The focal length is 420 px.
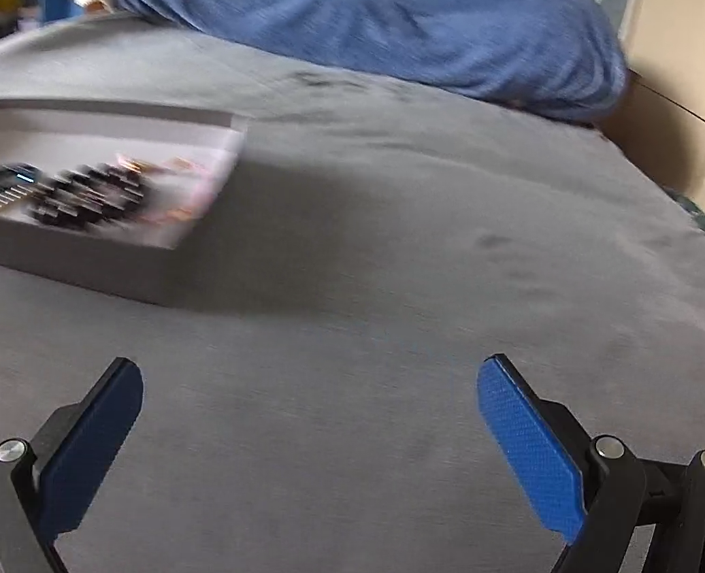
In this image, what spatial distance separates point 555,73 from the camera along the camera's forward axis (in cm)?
72.4

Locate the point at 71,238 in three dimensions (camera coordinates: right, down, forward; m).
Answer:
(-0.131, -0.020, 0.164)

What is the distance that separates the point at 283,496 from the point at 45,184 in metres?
0.27

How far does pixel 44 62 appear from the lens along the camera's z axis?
0.48 meters

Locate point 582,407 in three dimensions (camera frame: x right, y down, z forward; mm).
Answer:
(128, 69, 201)

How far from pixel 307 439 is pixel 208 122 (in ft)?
0.88

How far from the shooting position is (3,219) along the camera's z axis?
155mm

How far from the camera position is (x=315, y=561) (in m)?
0.12

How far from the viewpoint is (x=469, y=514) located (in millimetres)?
146

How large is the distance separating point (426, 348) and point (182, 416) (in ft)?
0.40

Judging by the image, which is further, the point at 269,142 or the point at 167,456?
the point at 269,142

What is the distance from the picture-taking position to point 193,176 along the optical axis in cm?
28.6

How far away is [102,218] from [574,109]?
3.052 ft

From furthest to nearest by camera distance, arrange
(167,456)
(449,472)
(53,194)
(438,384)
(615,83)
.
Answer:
(615,83)
(53,194)
(438,384)
(449,472)
(167,456)

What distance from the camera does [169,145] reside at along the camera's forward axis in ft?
1.04

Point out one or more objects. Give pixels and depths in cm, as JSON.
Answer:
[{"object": "jewelry", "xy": [73, 199], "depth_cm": 22.3}, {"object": "bed", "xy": [379, 254], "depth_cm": 26.9}, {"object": "box", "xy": [5, 243], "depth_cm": 16.5}]

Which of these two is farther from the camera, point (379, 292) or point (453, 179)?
point (453, 179)

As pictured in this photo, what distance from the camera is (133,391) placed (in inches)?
3.93
